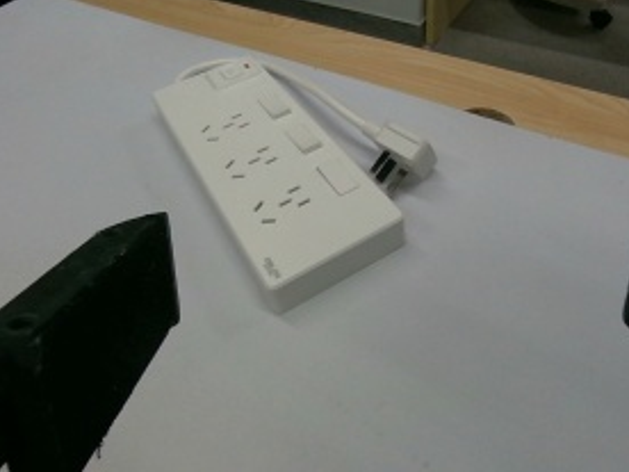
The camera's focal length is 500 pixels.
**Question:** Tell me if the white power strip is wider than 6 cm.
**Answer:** yes

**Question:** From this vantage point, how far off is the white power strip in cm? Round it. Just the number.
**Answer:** 28

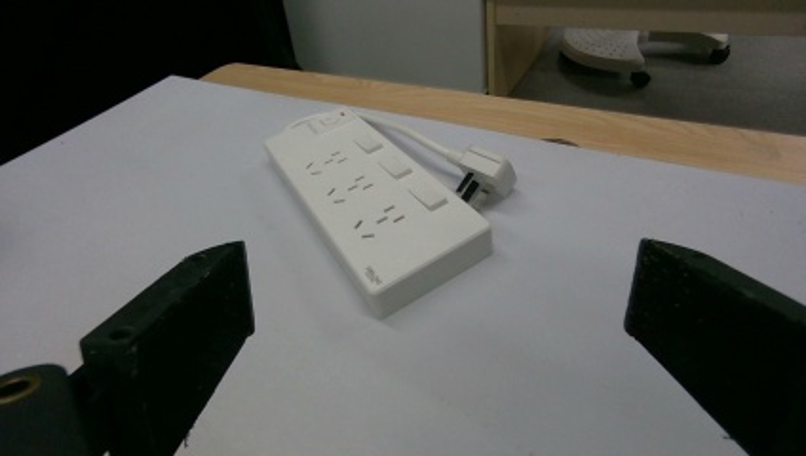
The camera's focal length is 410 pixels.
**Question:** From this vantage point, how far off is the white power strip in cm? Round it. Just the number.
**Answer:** 25

